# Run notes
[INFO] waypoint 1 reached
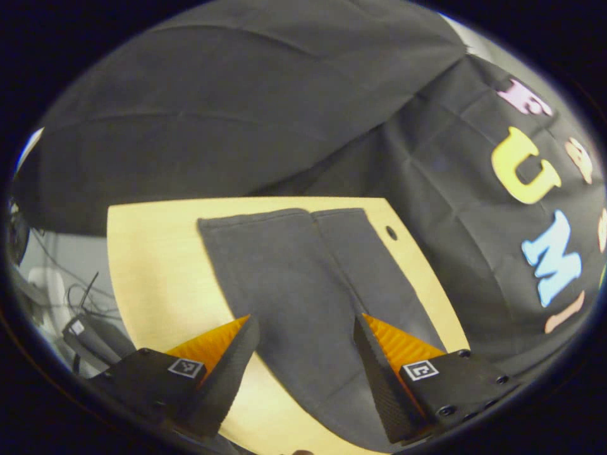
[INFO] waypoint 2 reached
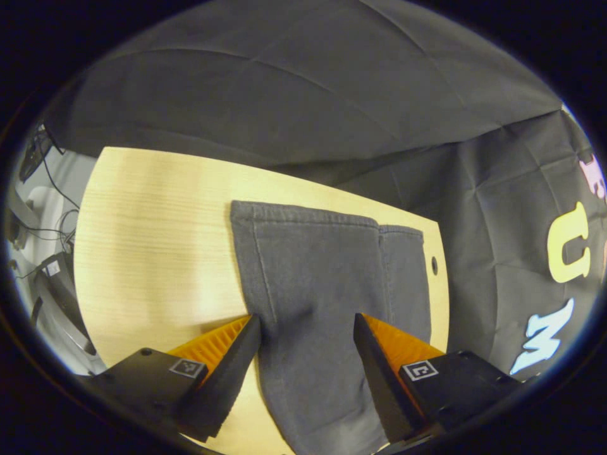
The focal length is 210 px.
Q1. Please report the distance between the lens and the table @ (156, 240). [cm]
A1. ~15.1 centimeters

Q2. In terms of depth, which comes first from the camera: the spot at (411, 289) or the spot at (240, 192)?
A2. the spot at (240, 192)

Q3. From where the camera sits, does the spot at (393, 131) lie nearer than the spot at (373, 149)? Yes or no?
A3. yes

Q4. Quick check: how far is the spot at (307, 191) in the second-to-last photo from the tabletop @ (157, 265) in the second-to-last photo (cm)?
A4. ~144.4 centimeters

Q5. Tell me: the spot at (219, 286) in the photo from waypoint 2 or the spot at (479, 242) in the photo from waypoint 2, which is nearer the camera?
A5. the spot at (219, 286) in the photo from waypoint 2

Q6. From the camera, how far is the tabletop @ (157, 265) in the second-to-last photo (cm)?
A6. ~23.1 centimeters

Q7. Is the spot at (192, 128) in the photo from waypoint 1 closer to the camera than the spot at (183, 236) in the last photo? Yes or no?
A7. no

